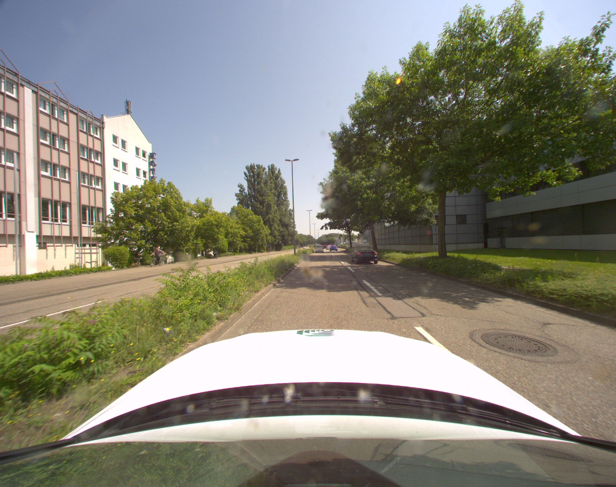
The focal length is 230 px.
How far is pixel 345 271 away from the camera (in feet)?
45.6

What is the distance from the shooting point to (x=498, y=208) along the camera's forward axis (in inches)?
968

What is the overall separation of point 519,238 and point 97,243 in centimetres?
4082

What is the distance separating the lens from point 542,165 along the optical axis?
737cm

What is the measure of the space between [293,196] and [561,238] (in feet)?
74.9

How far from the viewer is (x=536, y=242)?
66.6ft

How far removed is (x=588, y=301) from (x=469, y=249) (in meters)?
25.8

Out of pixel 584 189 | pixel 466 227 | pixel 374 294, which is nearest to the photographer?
pixel 374 294

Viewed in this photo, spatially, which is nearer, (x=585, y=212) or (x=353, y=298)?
(x=353, y=298)

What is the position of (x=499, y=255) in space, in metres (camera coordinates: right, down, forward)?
(14.23, 1.01, 17.48)

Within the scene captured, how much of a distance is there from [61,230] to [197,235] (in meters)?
12.4

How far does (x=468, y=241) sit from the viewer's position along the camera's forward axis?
2715cm

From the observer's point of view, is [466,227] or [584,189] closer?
[584,189]

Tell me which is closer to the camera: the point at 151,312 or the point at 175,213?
the point at 151,312

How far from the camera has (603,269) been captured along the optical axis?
9.40 metres

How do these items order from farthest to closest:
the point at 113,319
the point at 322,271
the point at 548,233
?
the point at 548,233, the point at 322,271, the point at 113,319

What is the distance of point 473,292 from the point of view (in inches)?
291

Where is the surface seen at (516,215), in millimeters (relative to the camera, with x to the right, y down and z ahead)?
(19791, -2577, 22346)

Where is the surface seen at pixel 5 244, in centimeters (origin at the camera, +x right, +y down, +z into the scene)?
(-2502, 15, 1879)

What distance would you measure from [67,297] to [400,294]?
1243 cm

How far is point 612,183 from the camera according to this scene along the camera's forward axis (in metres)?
15.0

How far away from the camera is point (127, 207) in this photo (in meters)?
21.5

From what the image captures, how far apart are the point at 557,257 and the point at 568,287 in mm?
12701
